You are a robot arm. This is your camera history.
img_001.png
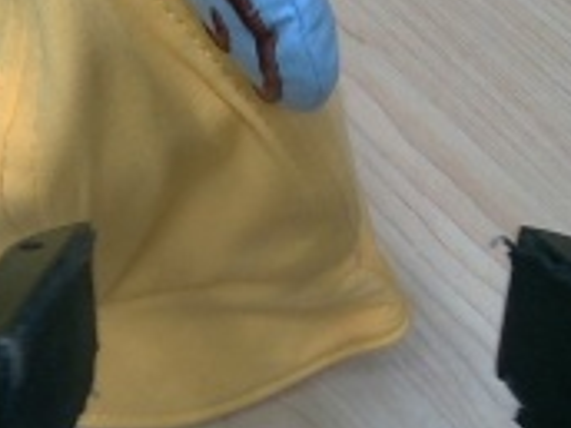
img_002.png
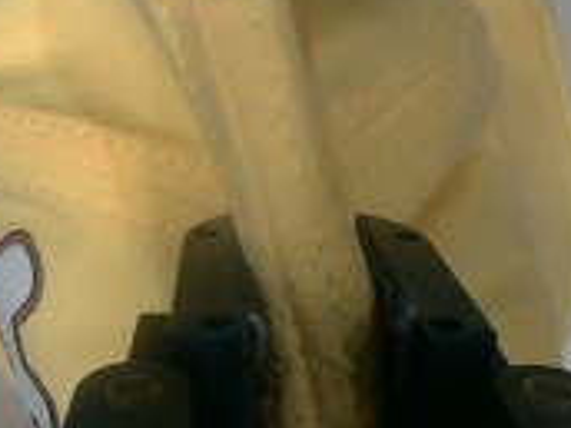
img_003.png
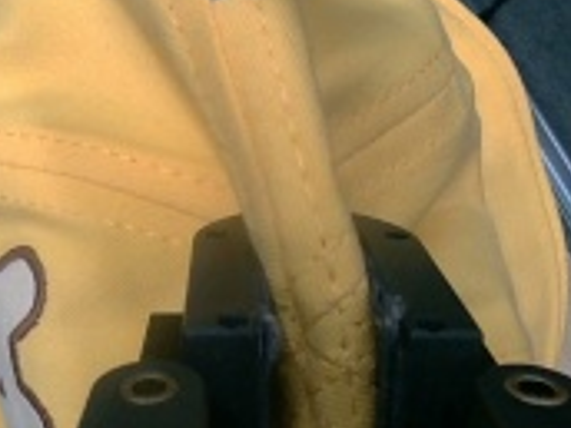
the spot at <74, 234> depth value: 117 millimeters
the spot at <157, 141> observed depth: 116 millimeters
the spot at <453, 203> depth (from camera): 170 millimeters
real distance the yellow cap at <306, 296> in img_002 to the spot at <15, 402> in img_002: 168 millimeters
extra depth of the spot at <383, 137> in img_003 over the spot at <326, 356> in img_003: 65 millimeters
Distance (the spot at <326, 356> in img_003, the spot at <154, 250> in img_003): 44 millimeters
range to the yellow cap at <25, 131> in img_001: 133 millimeters
